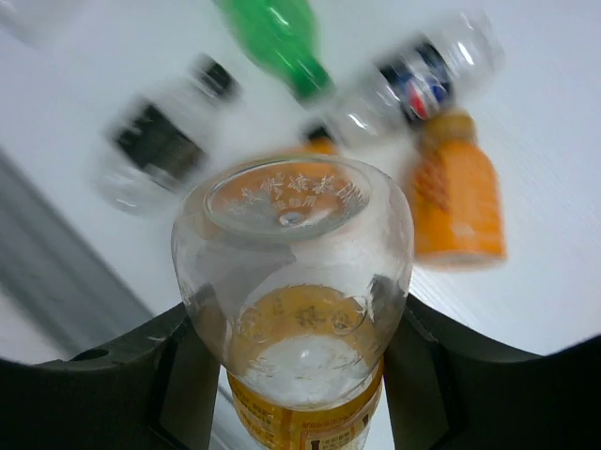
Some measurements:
- Horizontal direction for moving the dark blue label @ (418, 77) to the green bottle? (left/right)
- Left.
- is the dark blue label more than 2 cm across
- Yes.
